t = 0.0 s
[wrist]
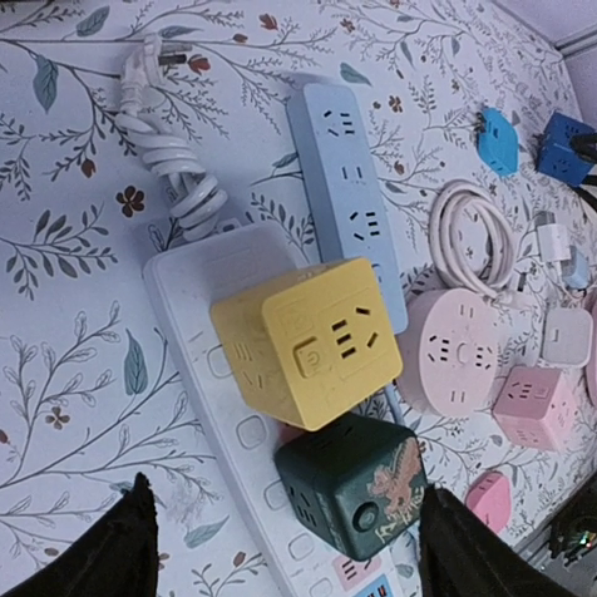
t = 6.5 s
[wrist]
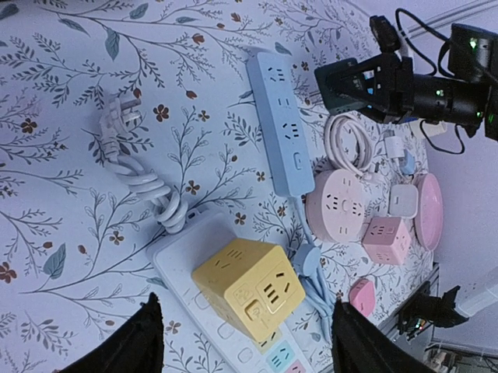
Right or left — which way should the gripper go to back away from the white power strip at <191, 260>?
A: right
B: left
A

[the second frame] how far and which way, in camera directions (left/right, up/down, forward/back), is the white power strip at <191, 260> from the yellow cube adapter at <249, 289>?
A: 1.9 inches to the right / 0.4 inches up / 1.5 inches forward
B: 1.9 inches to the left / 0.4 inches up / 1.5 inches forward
B

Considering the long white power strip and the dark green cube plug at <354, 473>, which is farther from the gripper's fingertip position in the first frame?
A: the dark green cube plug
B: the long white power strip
B

